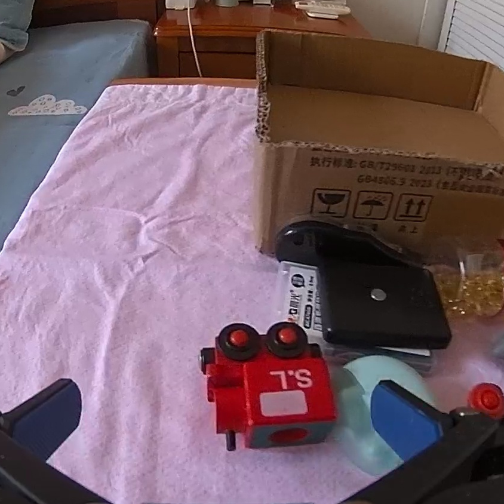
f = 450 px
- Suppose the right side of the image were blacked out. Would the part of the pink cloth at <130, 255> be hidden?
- No.
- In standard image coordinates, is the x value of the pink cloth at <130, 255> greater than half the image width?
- No.
